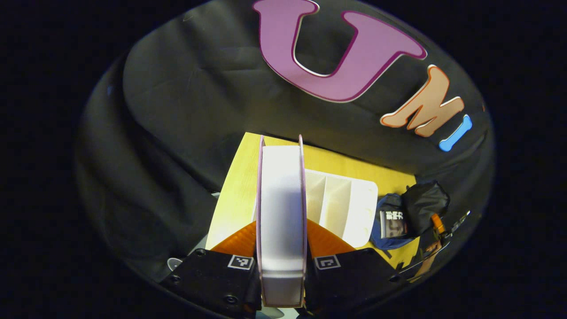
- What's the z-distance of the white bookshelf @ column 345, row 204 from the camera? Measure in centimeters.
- 35.4 cm
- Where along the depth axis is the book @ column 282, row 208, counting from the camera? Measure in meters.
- 0.109 m
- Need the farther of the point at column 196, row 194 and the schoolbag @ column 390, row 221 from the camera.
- The point at column 196, row 194
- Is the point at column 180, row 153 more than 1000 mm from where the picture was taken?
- No
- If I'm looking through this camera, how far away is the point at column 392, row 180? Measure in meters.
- 0.623 m
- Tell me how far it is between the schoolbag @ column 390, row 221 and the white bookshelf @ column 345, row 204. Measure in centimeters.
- 31.9 cm
